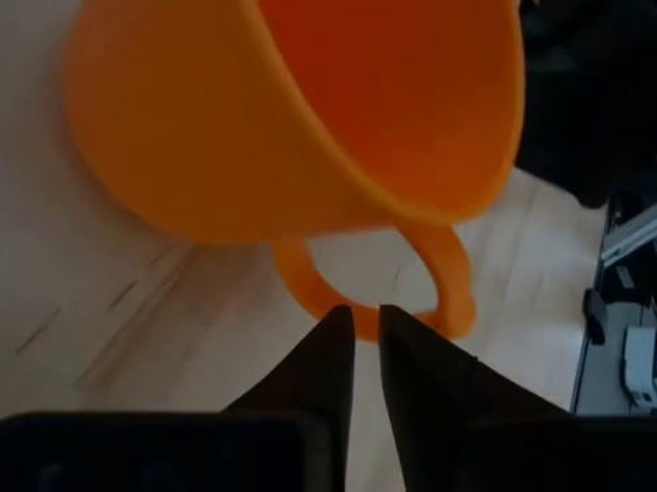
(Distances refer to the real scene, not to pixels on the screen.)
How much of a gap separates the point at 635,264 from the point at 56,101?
26.02 inches

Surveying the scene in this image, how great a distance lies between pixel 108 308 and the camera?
126 millimetres

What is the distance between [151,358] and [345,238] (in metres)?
0.094

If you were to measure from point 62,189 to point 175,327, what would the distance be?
5.1 cm

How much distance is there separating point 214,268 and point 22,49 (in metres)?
0.080

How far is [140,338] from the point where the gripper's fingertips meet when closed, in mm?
70

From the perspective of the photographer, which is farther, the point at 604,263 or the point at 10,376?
the point at 604,263

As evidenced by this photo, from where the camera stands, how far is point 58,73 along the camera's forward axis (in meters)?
0.120

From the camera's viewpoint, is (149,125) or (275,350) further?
(275,350)

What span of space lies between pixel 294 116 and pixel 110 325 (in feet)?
0.290

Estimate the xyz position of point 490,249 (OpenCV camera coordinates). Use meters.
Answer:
(0.104, 0.002, 0.285)

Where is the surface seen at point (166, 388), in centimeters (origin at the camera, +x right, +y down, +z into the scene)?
(-5.0, 4.4, 13.5)

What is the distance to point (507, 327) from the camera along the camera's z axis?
295 mm

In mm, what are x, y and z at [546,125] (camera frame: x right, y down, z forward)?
(70, -39, 142)

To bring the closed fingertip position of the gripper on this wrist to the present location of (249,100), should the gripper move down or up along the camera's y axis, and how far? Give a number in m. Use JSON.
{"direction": "up", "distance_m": 0.045}

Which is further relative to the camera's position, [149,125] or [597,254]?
[597,254]

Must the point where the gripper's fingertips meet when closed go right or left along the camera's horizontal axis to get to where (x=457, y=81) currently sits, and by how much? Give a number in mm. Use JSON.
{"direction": "right", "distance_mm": 25}

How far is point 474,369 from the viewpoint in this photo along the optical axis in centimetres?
7.0

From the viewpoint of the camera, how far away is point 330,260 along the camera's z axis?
0.187 m

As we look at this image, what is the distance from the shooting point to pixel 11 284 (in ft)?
0.361

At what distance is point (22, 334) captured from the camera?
0.111 meters

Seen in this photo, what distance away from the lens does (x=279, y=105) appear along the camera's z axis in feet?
0.242

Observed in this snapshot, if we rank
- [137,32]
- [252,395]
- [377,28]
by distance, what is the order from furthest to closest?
[377,28] → [137,32] → [252,395]

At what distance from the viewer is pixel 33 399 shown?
112 millimetres

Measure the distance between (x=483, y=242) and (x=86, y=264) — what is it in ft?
0.748

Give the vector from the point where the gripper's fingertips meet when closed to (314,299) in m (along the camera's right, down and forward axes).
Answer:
(-0.015, -0.002, 0.042)

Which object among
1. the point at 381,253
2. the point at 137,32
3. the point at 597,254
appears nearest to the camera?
the point at 137,32
